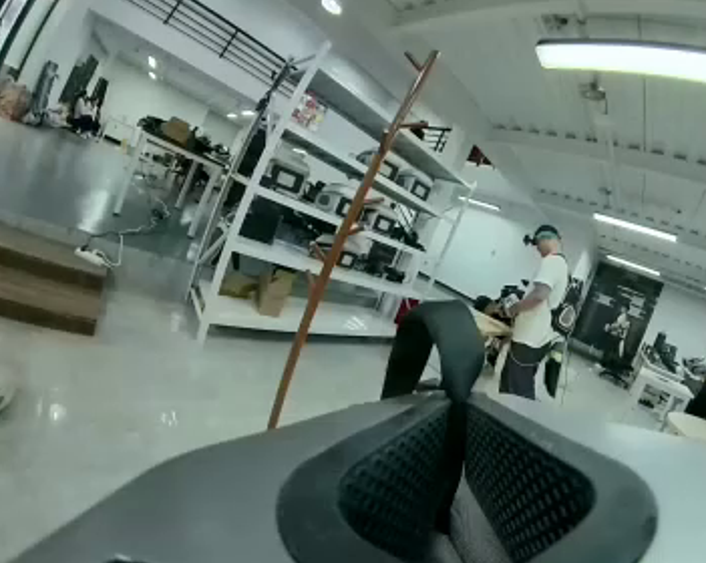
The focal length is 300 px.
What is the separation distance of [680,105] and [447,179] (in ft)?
7.47

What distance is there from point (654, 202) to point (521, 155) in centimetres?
201.0

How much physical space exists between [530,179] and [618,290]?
10.672 feet

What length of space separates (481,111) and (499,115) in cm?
23.4

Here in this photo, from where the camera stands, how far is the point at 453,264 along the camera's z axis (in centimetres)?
633.5

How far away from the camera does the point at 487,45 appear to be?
1.91 m

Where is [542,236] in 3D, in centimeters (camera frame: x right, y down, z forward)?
(124.2, -29.0, 173.3)

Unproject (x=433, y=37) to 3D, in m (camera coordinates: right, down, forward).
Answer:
(0.588, -2.207, 2.172)

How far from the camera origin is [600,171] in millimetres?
2781

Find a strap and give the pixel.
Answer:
[483, 551]

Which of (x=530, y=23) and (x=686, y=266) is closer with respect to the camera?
(x=530, y=23)

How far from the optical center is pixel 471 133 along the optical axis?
3.16 meters

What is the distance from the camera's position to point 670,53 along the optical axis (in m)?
0.68

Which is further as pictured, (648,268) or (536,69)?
(648,268)

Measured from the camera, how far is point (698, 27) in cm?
57.0

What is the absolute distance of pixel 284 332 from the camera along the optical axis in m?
2.53

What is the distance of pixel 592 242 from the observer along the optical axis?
4.65m

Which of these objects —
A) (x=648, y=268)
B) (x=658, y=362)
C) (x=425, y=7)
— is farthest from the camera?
(x=648, y=268)
